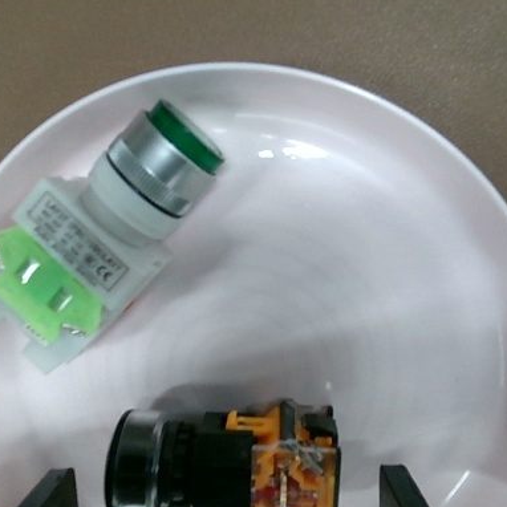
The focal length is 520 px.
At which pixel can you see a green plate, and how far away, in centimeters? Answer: Green plate not visible.
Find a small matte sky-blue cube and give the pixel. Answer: Not visible.
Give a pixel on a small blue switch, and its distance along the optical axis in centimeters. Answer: Not visible.
